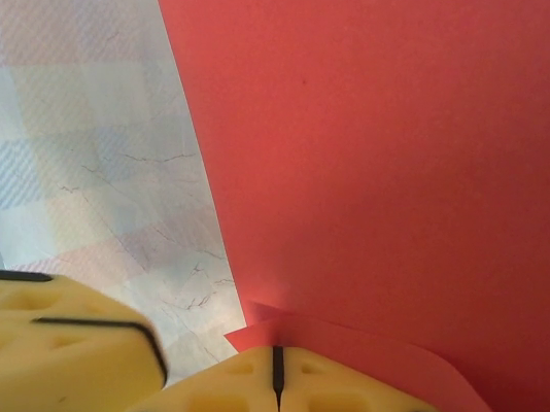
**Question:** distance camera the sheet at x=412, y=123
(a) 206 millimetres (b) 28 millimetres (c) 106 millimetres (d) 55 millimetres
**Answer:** d

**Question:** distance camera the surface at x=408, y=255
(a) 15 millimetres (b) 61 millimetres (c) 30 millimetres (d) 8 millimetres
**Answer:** b

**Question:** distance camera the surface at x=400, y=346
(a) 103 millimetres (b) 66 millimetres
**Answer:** b

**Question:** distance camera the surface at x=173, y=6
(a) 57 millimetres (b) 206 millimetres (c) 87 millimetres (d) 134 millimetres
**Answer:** c

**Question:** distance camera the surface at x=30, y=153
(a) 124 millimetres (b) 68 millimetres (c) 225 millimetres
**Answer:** c

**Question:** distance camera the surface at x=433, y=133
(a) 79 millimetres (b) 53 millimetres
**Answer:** b

